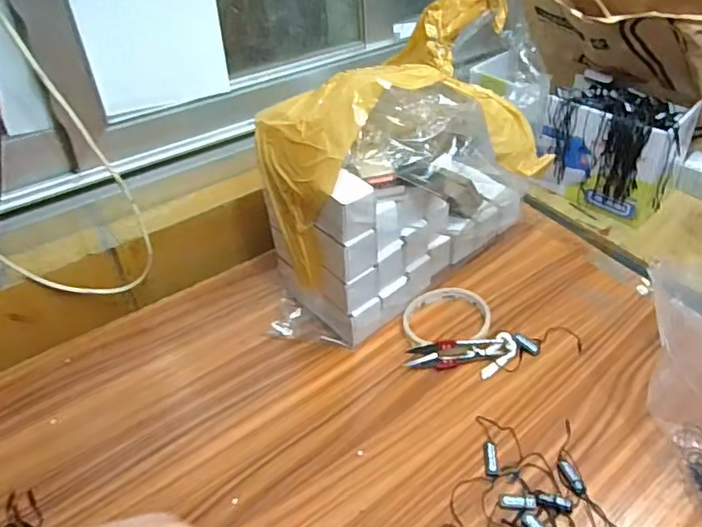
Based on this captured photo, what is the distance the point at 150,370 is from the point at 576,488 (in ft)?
1.297

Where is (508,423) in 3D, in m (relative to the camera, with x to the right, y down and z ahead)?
(0.141, 0.137, 0.505)

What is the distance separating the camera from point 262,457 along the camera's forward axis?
1.673 ft

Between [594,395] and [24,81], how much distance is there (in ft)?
1.959

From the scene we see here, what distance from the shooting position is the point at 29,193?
22.19 inches

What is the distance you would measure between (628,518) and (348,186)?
33.8 centimetres

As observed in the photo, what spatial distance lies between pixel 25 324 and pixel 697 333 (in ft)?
2.118

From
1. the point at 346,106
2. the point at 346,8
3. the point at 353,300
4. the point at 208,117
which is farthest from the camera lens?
the point at 208,117

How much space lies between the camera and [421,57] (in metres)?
0.541

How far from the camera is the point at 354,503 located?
1.560 ft

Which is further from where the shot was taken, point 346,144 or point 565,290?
point 565,290

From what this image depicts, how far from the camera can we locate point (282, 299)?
25.17 inches

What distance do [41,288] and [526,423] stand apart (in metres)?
0.475

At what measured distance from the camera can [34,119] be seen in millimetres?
574

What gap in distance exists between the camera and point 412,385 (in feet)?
1.784

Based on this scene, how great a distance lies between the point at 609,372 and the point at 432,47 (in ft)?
1.167

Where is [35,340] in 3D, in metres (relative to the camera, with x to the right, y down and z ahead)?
(-0.303, 0.068, 0.616)

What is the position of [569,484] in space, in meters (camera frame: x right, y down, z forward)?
(0.176, 0.173, 0.460)

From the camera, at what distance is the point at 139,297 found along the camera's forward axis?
26.07 inches

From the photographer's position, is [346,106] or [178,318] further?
[178,318]

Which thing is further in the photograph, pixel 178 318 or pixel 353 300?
pixel 178 318

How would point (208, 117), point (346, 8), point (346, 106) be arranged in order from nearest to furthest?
point (346, 106) → point (346, 8) → point (208, 117)

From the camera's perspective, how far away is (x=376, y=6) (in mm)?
718
